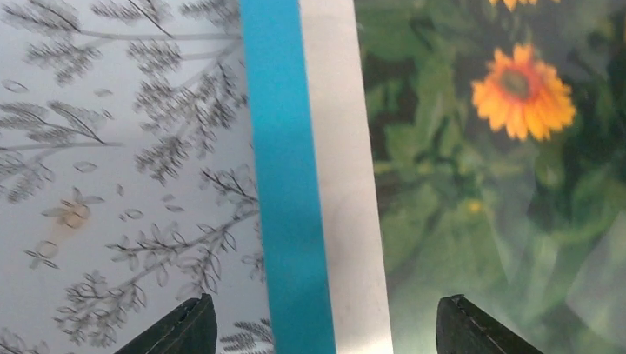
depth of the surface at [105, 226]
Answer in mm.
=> I'd estimate 132 mm.
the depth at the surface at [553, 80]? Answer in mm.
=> That's 155 mm.
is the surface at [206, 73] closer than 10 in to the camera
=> yes
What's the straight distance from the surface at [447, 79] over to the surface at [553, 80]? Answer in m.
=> About 0.048 m apart.
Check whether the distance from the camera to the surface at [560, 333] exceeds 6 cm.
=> yes
